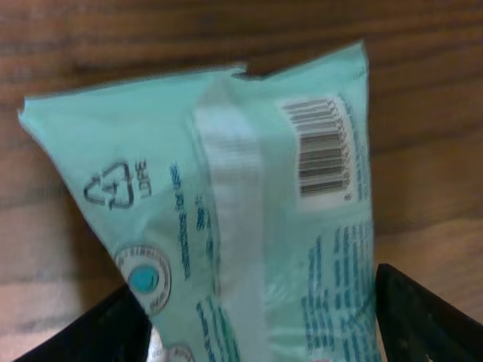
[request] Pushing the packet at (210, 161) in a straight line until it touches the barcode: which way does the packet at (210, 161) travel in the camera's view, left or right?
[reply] right
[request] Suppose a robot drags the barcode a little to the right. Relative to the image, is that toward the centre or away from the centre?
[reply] away from the centre
